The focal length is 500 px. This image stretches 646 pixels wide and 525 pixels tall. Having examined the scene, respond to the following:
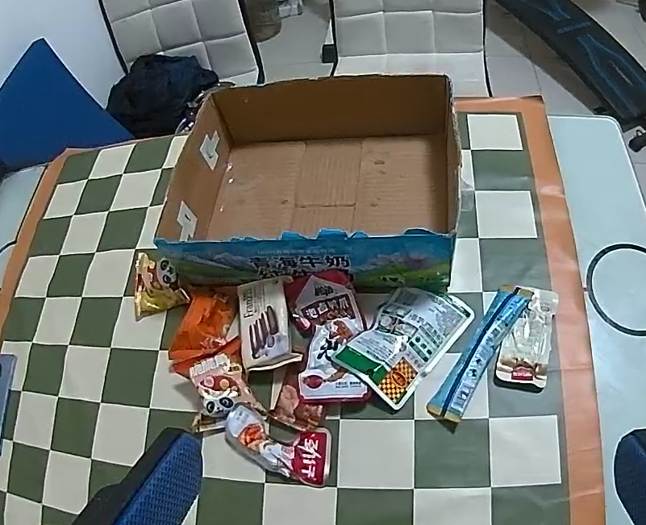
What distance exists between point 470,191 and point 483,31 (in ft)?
2.481

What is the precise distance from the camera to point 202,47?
1.259 meters

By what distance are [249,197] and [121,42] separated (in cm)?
91.9

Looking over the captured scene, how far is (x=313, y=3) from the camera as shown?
7.301 feet

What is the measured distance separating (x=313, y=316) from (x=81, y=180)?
20.36 inches

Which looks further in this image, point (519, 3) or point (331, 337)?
point (519, 3)

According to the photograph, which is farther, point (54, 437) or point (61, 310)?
point (61, 310)

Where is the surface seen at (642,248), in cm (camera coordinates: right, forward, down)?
(39.7, 53.2, -2.2)

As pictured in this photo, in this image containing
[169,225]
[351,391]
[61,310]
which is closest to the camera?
[351,391]

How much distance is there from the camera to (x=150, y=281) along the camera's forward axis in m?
0.606

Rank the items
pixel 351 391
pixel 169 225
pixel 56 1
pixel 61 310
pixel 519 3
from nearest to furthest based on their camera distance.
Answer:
pixel 351 391 < pixel 169 225 < pixel 61 310 < pixel 56 1 < pixel 519 3

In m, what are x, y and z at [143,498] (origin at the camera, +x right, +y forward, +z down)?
(-0.040, 0.093, 0.049)

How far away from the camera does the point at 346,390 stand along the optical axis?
1.616 ft

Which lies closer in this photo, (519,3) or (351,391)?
(351,391)

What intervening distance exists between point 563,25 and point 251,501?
6.084ft

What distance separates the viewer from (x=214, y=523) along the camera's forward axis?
47.2 cm

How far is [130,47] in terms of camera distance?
1250mm

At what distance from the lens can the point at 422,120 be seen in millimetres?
648

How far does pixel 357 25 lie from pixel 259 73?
0.995 feet

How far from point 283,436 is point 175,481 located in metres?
0.422

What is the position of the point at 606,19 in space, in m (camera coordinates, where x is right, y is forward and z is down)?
(1.273, 1.858, -1.178)

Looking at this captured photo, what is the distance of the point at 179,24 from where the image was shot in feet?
3.951

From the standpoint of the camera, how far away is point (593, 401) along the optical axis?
1.492 feet
